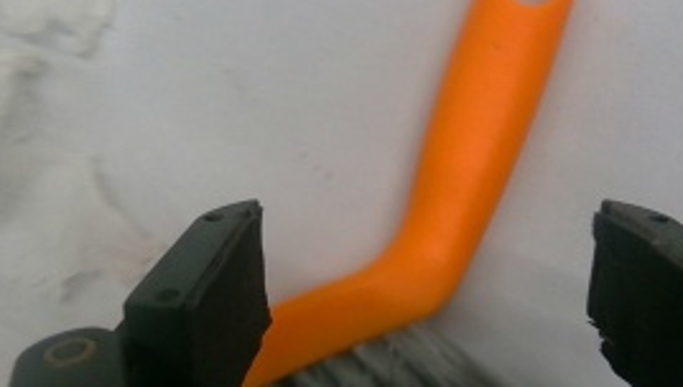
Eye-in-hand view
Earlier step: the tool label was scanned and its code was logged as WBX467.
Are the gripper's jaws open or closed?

Open

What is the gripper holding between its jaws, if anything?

Nothing

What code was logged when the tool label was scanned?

The code logged was WBX467.

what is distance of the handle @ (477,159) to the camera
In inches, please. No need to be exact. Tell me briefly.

Approximately 5 inches.

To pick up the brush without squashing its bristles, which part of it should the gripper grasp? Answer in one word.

Handle

